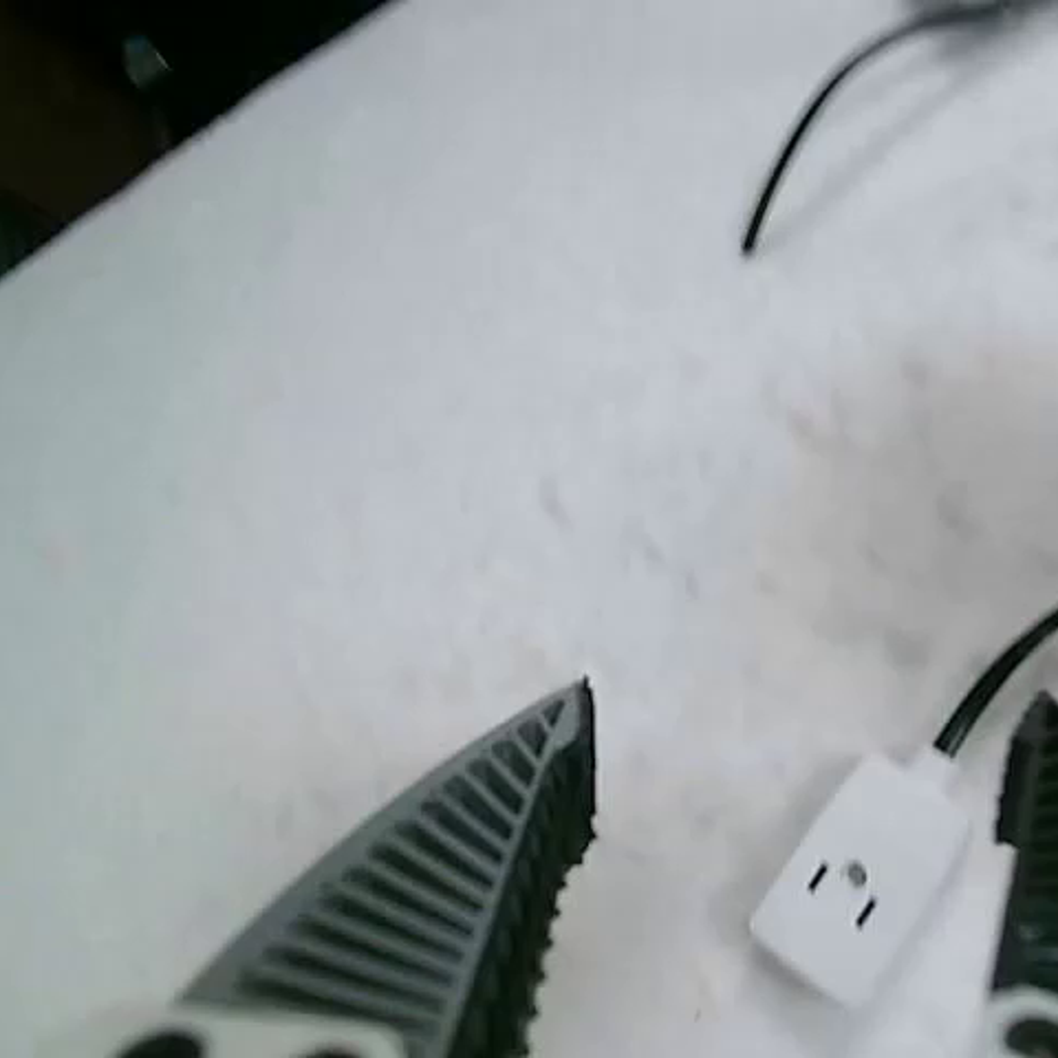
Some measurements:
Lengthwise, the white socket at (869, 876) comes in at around 5.4 cm.
